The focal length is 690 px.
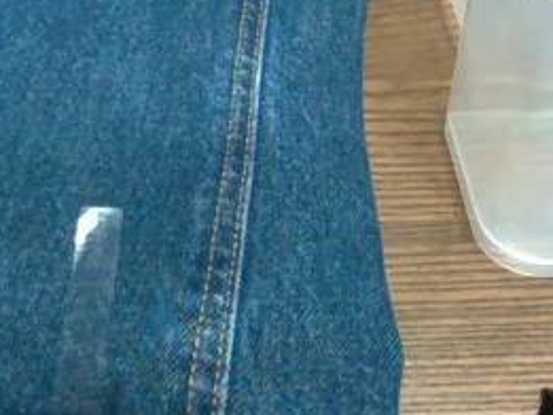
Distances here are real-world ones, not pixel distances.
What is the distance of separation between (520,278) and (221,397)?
12.6 cm

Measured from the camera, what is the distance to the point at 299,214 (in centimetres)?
19.1

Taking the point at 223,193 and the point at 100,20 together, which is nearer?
the point at 223,193

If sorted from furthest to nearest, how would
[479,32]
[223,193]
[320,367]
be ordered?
[479,32], [223,193], [320,367]

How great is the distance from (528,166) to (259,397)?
10.5 centimetres

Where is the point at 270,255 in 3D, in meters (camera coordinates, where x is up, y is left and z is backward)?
(-0.012, 0.002, -0.184)

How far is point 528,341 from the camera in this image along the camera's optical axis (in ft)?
0.761

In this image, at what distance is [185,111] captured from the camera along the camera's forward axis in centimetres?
20.8

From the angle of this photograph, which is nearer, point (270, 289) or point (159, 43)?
point (270, 289)

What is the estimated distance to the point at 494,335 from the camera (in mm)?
233

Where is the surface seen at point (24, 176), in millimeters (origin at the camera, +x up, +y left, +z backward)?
(9, 73, -192)

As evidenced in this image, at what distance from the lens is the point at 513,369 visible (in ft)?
0.743

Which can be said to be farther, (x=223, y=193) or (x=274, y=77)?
(x=274, y=77)

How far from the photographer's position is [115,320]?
0.174 meters

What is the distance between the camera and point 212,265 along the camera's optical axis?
18.2 centimetres

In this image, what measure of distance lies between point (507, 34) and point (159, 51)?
10.6 cm

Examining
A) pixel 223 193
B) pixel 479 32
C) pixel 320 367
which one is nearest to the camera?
pixel 320 367

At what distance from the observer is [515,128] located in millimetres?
205

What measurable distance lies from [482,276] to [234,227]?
0.102 metres

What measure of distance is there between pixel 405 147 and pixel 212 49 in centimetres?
9.4

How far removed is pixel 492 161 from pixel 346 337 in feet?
0.287

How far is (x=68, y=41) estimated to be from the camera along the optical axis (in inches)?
8.77

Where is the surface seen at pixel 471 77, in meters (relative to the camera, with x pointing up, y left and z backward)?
(0.044, -0.065, -0.236)
